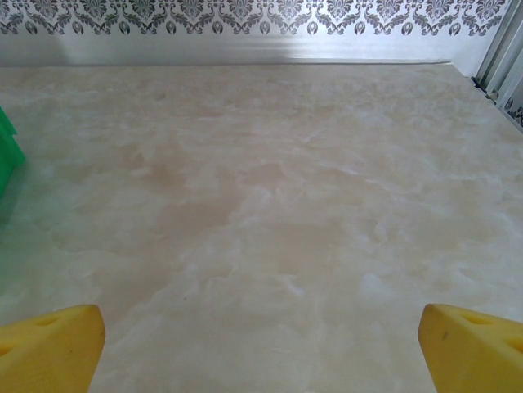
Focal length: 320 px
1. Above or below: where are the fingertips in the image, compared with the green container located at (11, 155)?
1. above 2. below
2. below
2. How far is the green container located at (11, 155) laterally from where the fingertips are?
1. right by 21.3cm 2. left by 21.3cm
2. left by 21.3cm
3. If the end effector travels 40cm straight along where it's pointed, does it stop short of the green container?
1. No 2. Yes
1. No
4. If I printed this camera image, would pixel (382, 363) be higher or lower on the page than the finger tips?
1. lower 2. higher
1. lower
